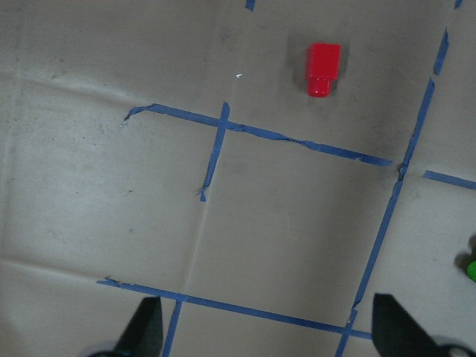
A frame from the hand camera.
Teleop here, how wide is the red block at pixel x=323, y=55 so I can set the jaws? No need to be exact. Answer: ~36 millimeters.
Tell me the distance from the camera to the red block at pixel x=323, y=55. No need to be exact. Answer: ~381 millimeters.
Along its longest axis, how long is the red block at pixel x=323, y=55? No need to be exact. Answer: ~58 millimeters.
